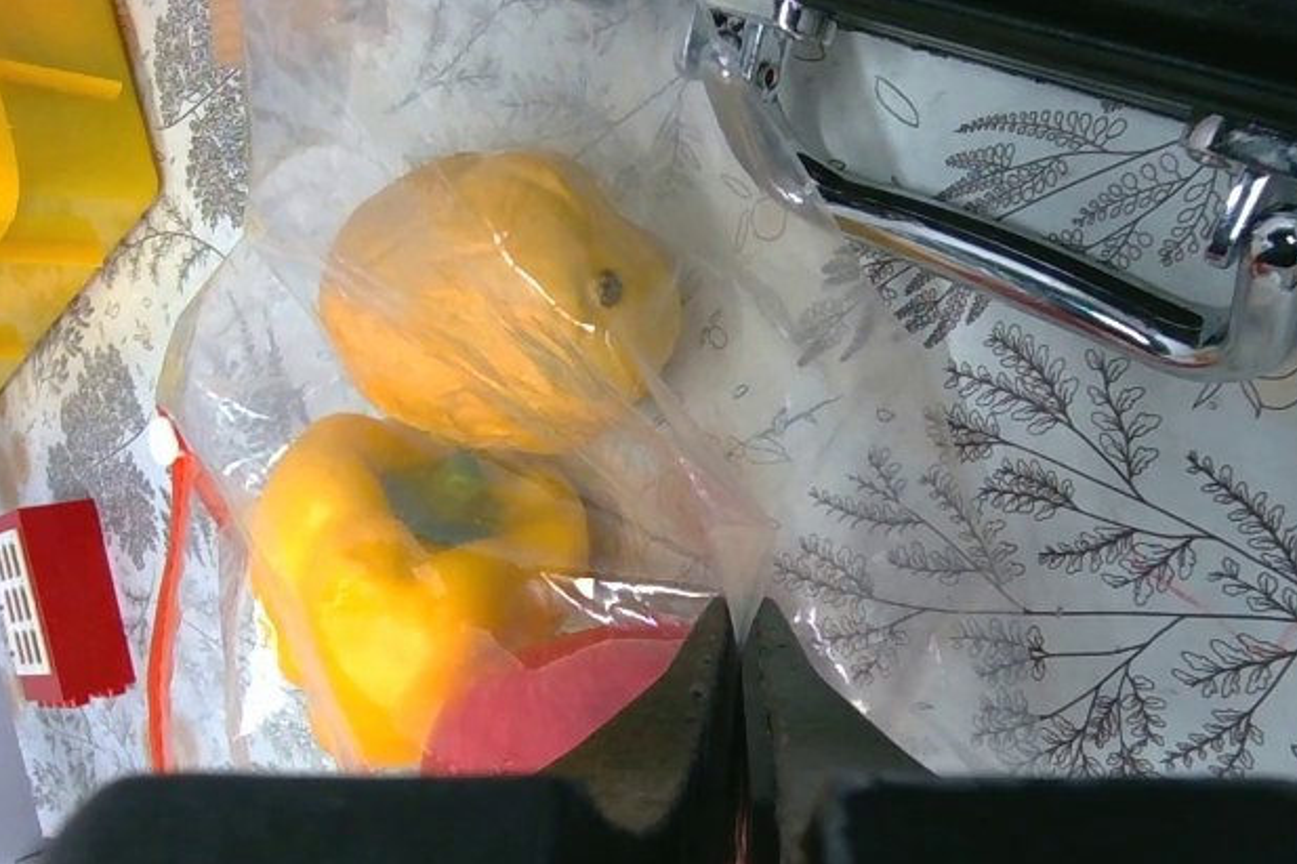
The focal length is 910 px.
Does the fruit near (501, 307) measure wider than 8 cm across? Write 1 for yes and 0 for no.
0
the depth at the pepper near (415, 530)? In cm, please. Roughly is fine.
18 cm.
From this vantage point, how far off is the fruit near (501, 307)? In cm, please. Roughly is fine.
16 cm.
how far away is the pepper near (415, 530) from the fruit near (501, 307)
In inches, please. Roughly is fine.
2 in.
